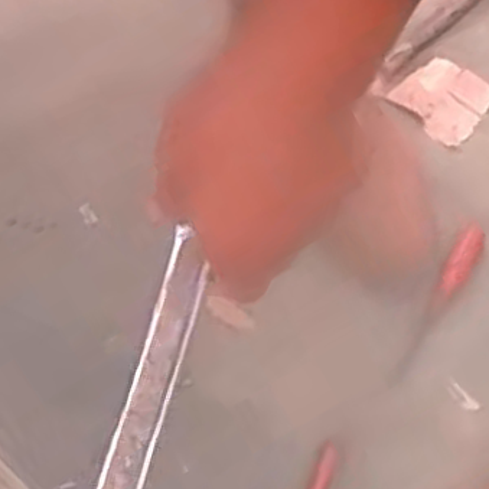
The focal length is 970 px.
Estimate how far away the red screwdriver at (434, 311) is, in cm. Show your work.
Opposite edges: (480, 227), (399, 379)
Actual span parallel to the image plane: about 13.4 cm
Apparent span = sqrt((480 - 399)^2 + (379 - 227)^2) = 172 px
Distance from the camera = focal length * actual span / apparent span = 970 * 13.4 / 172 = 75.6 cm
